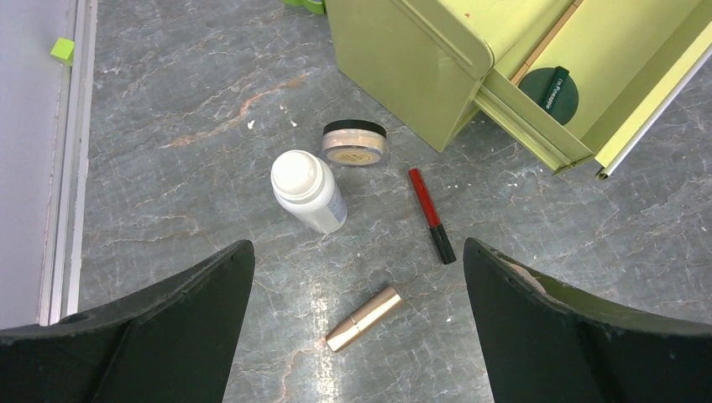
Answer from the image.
Input: If objects in the photo were listed from top to bottom, which of the tan compact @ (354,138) or the rose-gold tube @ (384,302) would come later?
Output: the rose-gold tube
Input: In top-left-origin pixel coordinates, would checking whether the y of the rose-gold tube exceeds the y of the white bottle @ (307,193) return true?
Output: yes
